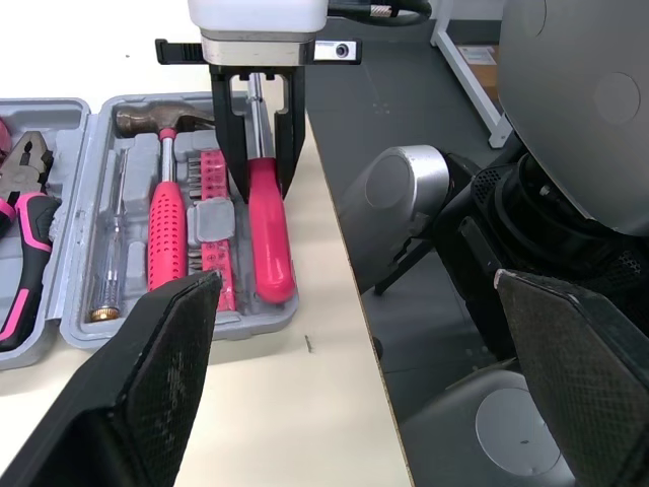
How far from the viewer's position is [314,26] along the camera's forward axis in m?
0.168

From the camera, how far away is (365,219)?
1.326ft

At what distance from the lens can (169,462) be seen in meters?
0.067

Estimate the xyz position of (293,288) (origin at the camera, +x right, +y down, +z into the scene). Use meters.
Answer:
(-0.017, 0.022, 0.205)

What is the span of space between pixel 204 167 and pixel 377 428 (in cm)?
19.0

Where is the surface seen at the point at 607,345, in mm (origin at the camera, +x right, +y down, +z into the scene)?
(45, 16, 64)

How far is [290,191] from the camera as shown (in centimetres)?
28.2

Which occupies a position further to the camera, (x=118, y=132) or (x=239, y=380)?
(x=118, y=132)

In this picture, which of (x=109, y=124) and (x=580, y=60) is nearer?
(x=580, y=60)

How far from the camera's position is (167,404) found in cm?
6.6

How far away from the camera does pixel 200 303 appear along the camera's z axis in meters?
0.085

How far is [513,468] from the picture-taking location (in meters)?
0.257

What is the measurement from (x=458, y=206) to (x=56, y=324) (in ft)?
0.947

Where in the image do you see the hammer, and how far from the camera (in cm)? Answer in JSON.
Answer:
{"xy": [165, 234], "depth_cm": 23.0}

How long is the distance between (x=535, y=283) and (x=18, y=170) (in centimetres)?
29.5

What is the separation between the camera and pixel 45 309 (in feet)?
0.660

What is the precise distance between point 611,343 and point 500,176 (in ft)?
0.933
